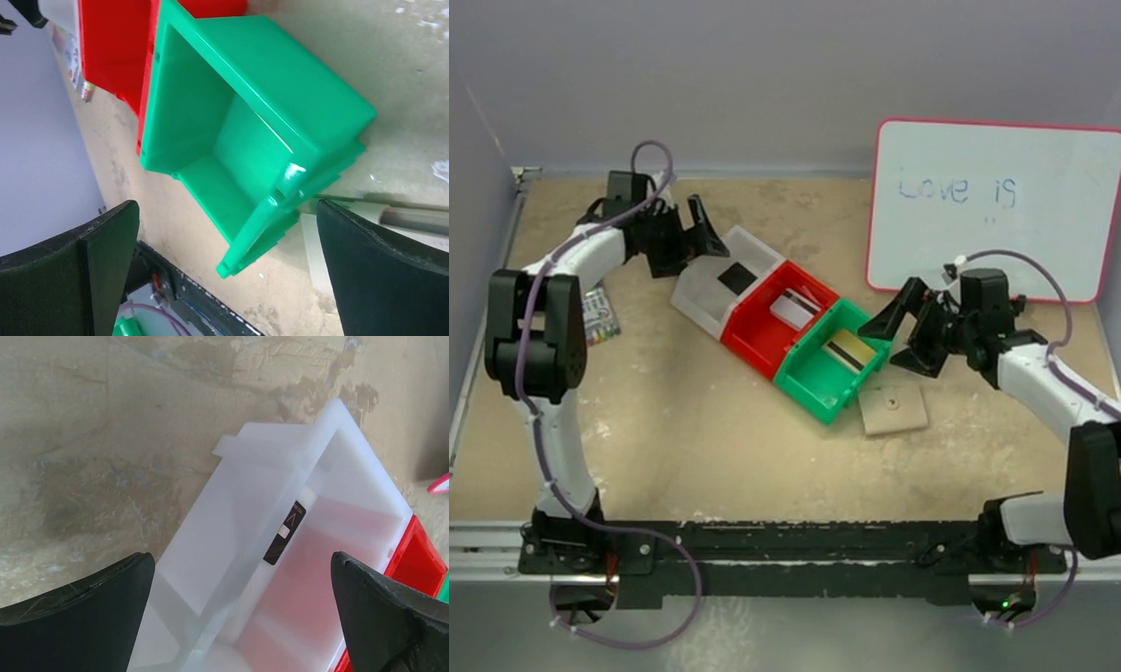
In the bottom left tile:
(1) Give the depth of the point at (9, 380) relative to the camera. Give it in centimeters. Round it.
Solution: 14cm from the camera.
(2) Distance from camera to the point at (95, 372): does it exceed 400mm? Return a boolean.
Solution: False
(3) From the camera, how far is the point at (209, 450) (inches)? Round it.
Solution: Its depth is about 8in.
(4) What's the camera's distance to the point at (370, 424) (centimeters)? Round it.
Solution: Its depth is about 28cm.
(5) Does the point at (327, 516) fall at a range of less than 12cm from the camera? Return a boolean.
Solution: False
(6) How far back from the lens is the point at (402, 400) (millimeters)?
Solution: Looks like 298mm.
